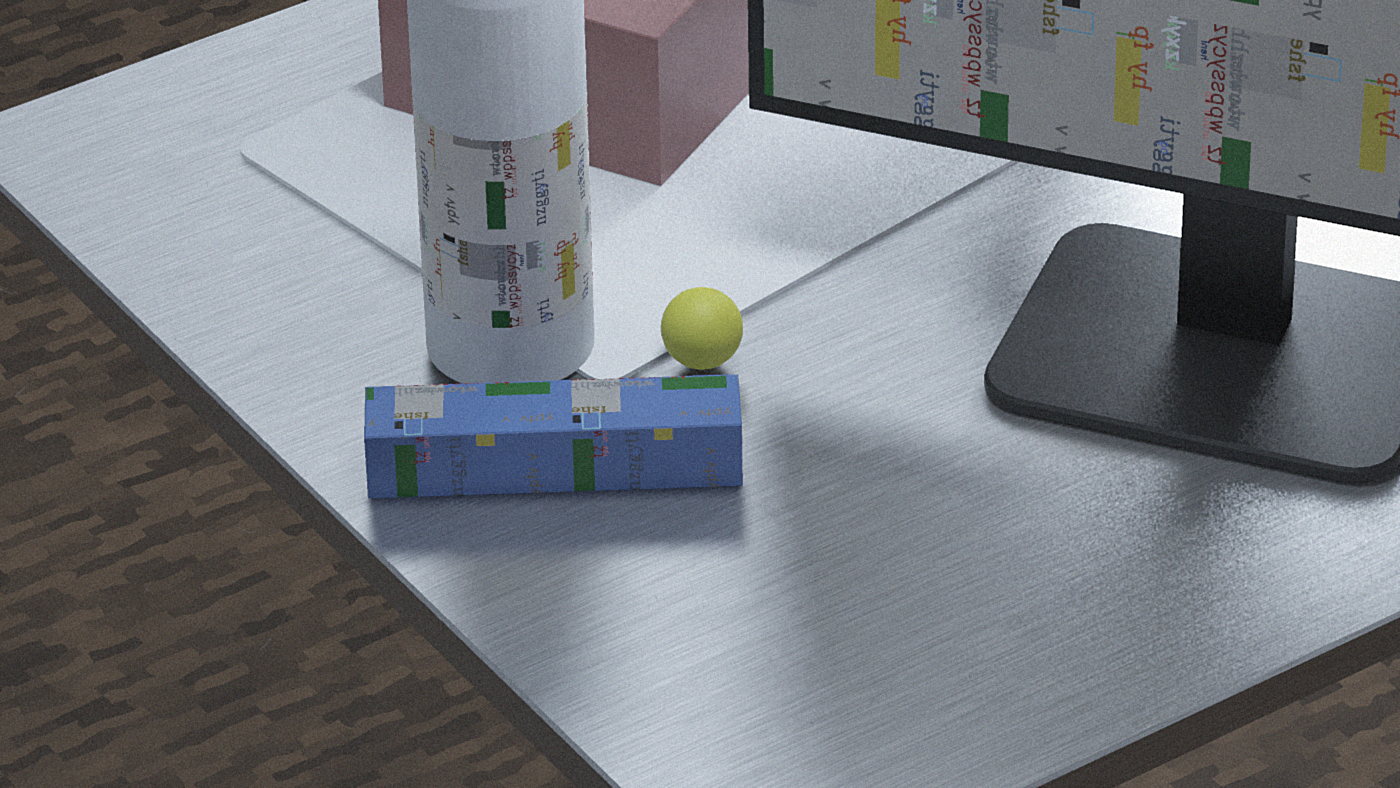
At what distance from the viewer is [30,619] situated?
384.6 centimetres

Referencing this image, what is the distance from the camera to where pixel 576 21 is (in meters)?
2.678

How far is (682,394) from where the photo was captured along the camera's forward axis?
8.904 ft

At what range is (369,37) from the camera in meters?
3.058

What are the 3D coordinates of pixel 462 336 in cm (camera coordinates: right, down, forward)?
(-12.2, -3.0, 276.7)

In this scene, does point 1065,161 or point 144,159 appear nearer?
point 1065,161

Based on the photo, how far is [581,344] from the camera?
9.151ft

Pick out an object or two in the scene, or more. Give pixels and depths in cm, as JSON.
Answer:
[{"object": "ball", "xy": [701, 328], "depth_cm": 276.4}]

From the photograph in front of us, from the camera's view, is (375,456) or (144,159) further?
(144,159)

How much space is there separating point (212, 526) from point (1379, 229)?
141.4cm

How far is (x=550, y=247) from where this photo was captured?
8.973 ft

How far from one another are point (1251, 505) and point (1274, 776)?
3.340 feet

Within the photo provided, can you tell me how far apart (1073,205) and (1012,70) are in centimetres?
19.0

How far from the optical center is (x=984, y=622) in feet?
8.617

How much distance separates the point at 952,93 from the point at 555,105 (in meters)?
0.214

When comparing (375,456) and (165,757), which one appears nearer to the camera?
(375,456)

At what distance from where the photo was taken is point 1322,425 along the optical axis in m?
2.734

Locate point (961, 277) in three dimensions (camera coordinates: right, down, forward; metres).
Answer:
(0.139, -0.062, 2.860)
